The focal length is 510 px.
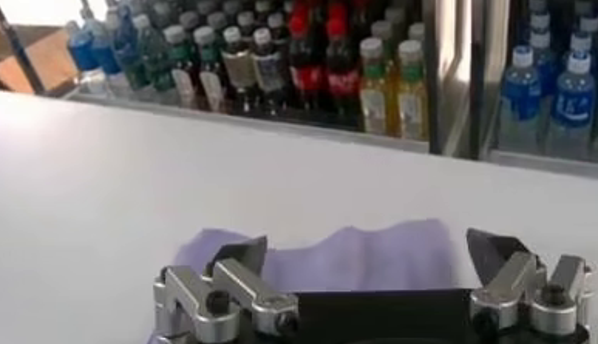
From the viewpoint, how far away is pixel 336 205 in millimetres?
275

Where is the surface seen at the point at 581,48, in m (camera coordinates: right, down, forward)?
(0.440, -0.191, 0.742)

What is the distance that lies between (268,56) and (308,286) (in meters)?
0.778

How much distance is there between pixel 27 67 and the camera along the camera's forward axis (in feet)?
3.929

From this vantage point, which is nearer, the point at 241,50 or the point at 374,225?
the point at 374,225

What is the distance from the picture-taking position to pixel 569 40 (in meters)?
0.799

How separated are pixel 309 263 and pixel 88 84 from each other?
112.4 centimetres

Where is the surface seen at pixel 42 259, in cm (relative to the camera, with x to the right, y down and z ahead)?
(-13.6, 4.6, 29.3)

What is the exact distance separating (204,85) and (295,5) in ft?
0.834

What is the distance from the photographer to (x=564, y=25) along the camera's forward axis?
82.6cm

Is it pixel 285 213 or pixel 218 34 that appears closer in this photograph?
pixel 285 213

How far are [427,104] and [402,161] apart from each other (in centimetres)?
55.7

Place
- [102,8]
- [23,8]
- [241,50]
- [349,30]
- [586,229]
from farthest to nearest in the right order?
1. [23,8]
2. [102,8]
3. [241,50]
4. [349,30]
5. [586,229]

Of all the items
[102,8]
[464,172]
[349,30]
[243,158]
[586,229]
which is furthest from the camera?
[102,8]

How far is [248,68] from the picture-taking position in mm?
1001

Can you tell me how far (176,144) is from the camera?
348 mm

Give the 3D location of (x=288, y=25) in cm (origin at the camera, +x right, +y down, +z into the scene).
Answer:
(-2.0, -28.8, 99.7)

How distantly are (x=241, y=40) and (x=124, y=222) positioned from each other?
0.747 meters

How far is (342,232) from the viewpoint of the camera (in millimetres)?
261

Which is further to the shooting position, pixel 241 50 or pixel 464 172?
pixel 241 50

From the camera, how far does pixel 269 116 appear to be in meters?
1.043

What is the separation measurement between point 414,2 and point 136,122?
0.742 meters

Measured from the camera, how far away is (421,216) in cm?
25.7
